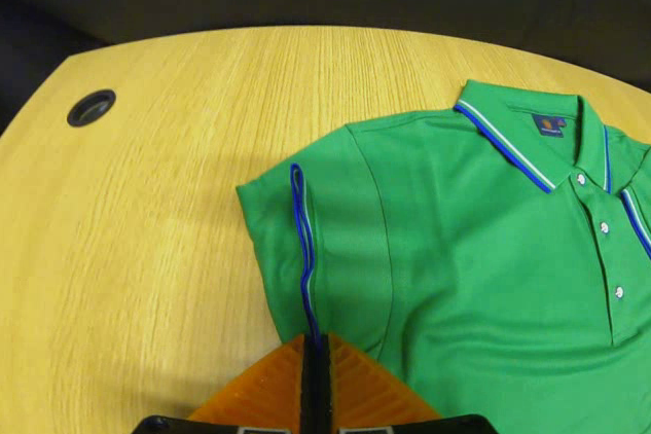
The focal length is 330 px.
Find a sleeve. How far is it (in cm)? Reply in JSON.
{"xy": [346, 291], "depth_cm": 16.0}
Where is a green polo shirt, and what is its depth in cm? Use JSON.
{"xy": [473, 237], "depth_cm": 17.4}
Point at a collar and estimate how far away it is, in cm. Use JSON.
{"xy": [496, 106], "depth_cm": 22.8}
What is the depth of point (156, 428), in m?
0.060
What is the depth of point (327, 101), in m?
0.239
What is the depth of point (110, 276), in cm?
16.0
